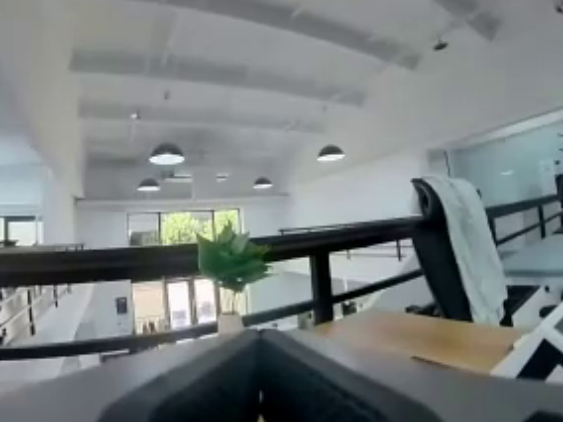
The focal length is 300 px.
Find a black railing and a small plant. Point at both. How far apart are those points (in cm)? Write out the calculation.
Black railing: at (16, 262), depth ≈ 58.7 cm
Small plant: at (234, 258), depth ≈ 48.9 cm
Difference across the image ≈ 53.3 cm
Depth difference = 58.7 − 48.9 = 9.8 cm
Straight-line distance = √(difference across the image² + depth difference²) = √(53.3² + 9.8²) = 54.2 cm
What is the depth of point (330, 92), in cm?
575.5
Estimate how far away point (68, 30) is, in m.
3.35
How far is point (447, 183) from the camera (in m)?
0.92
